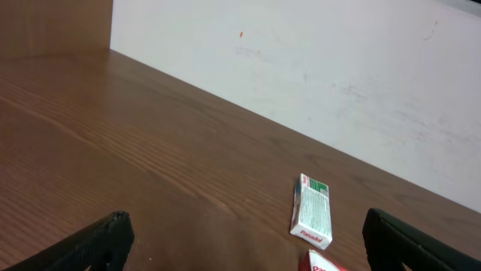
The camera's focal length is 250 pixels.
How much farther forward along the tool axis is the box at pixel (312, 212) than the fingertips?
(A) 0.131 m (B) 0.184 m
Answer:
B
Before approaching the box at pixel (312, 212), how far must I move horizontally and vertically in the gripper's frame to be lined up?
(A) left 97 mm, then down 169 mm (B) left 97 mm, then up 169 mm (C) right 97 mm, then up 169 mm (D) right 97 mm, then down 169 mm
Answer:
D
